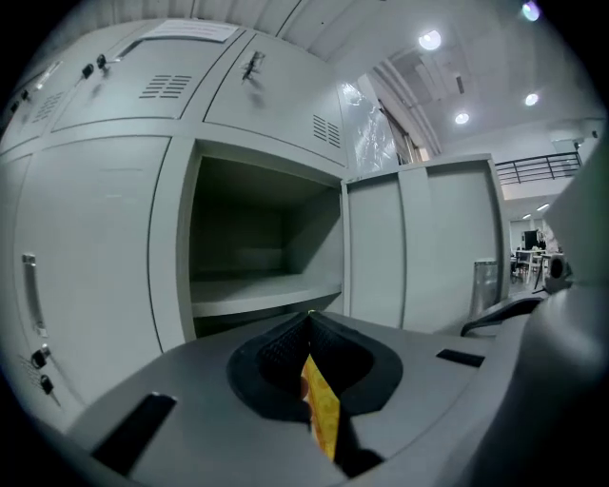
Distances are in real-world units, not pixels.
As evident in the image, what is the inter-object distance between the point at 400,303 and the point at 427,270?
0.217 feet

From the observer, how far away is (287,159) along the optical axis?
189 millimetres

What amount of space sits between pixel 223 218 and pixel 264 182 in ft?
0.946

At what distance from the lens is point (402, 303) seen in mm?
186

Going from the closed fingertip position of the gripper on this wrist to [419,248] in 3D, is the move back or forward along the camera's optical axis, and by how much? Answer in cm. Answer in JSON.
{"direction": "forward", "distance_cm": 6.2}

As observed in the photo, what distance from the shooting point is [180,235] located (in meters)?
0.121

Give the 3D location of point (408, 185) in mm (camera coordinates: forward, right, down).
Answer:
(180, 153, -87)

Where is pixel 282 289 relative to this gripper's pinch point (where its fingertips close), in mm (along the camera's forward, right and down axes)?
(161, -55, 36)

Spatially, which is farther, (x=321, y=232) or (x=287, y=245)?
(x=287, y=245)

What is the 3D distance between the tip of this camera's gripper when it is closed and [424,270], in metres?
0.167

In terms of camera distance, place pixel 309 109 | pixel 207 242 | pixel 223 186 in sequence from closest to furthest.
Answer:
pixel 309 109, pixel 223 186, pixel 207 242

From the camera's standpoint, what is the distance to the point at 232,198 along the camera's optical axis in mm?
380

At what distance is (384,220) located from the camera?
0.705 ft

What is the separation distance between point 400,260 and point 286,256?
42.6 cm

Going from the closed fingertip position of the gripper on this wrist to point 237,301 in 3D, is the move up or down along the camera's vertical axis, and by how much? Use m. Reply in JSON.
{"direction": "down", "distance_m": 0.034}

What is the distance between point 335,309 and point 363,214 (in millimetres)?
231

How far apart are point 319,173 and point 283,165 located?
6.5 centimetres

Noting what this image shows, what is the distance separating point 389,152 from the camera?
523mm

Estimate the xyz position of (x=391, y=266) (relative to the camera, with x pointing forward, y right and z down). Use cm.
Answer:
(20.5, 13.4, 3.6)

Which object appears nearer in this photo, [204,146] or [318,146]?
[204,146]

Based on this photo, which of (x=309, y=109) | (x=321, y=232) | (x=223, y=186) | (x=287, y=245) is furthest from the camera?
(x=287, y=245)

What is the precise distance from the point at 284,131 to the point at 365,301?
12.18 inches

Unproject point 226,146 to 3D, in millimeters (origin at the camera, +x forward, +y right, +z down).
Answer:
(145, -98, -122)

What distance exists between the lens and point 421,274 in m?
0.168

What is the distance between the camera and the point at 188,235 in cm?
13.8

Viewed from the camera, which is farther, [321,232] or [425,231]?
[321,232]

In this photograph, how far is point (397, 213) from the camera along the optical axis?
199mm
